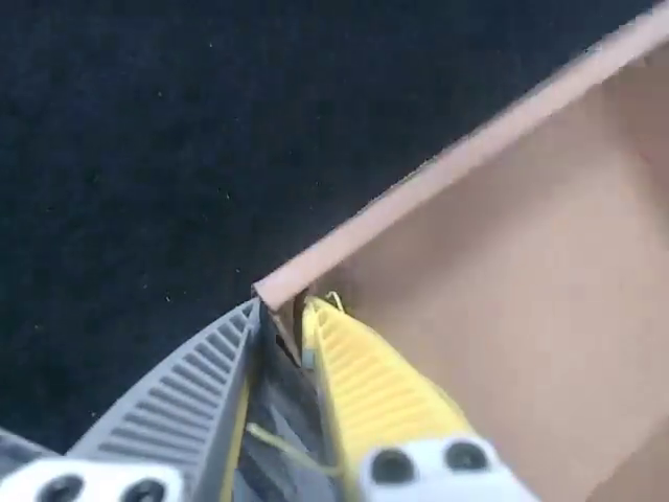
Less than 200 mm from the camera: is that where the cardboard box located at column 470, row 157 is? Answer yes or no.

yes

Between pixel column 444, row 461 and pixel column 568, row 257, which is at greater depth?

pixel column 568, row 257

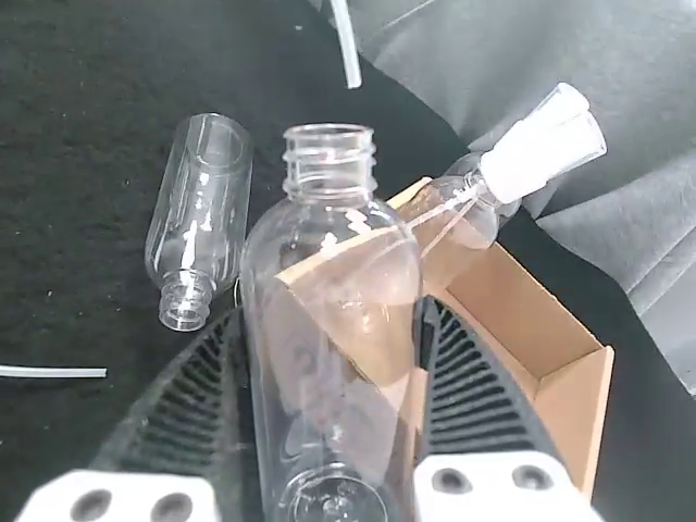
Less than 40 mm from the camera: is that where the open bottle located at column 327, row 250 is? Answer yes or no.

no

Between pixel column 290, row 73 and pixel column 283, row 148, which is at greater depth?

pixel column 290, row 73

